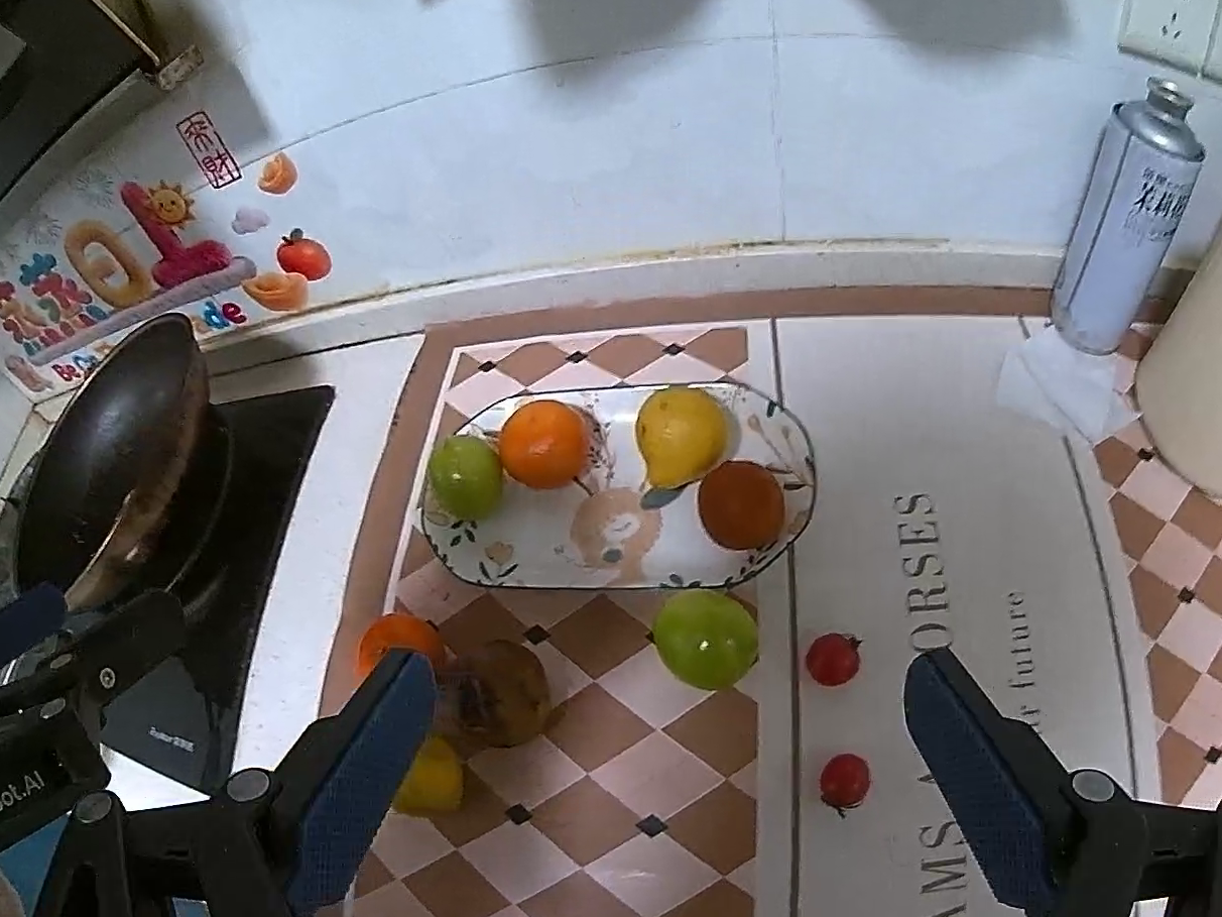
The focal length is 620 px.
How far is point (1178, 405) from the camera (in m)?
0.35
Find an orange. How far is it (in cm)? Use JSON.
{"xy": [545, 436], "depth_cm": 41.3}
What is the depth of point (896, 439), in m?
0.43
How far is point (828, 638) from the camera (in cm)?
34.9
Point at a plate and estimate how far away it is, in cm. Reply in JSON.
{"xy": [601, 531], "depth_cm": 42.4}
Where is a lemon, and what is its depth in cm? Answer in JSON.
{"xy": [680, 427], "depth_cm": 39.1}
